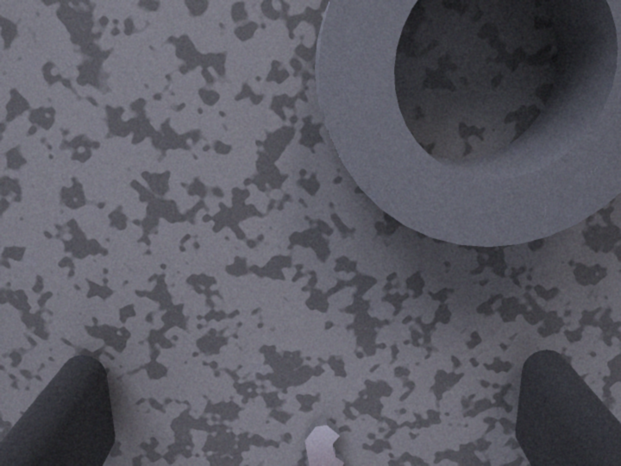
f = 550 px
Measure the straight-line distance from the surface at (223, 126) to the surface at (197, 215). [centimeters] Answer in JSON.
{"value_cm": 1.7}
Camera-to-surface at (172, 232) range? [centimeters] Answer in JSON.
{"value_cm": 10.4}
camera to the surface at (235, 398) distance pls
[centimeters] Answer in JSON.
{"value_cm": 11.5}
